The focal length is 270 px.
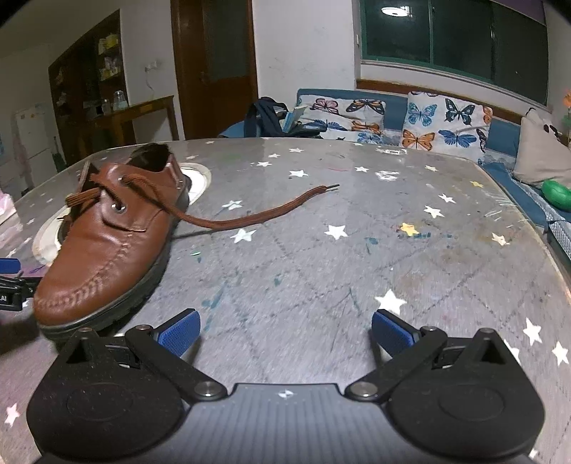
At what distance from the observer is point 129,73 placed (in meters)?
2.103

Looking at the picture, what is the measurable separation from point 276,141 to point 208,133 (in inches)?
91.34

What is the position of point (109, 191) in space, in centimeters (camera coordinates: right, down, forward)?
(-14.5, -4.6, 18.0)

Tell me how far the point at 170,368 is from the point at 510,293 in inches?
9.58

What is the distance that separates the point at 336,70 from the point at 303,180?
179.4cm

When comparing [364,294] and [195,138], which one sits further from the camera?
[195,138]

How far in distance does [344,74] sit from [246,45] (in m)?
0.992

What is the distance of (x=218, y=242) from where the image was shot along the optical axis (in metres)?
0.241

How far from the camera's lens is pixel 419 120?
1387 millimetres

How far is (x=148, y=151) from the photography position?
0.283 meters

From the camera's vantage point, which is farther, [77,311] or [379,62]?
[379,62]

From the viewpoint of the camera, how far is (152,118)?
2345 millimetres

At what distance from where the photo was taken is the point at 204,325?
16.5 centimetres

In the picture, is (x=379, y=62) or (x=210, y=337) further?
(x=379, y=62)

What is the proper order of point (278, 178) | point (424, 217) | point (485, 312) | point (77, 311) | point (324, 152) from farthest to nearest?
point (324, 152) > point (278, 178) > point (424, 217) > point (485, 312) > point (77, 311)

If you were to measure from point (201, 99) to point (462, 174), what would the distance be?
2.616 meters

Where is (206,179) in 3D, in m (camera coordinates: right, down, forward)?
(-0.118, -0.101, 0.379)

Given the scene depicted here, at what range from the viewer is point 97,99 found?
285.0 centimetres

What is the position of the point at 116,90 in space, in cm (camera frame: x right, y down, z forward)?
(-206.6, -190.4, 232.6)

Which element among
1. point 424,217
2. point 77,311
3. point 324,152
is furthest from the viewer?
point 324,152

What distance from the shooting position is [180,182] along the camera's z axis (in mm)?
276

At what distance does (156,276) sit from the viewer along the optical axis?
0.632ft

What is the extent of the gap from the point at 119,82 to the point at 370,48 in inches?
111.15
